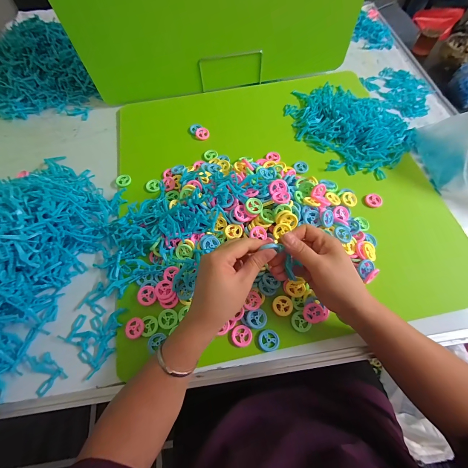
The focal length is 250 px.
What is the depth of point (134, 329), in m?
0.380
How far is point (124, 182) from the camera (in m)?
0.507
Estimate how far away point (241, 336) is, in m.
0.363
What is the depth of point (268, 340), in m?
0.360
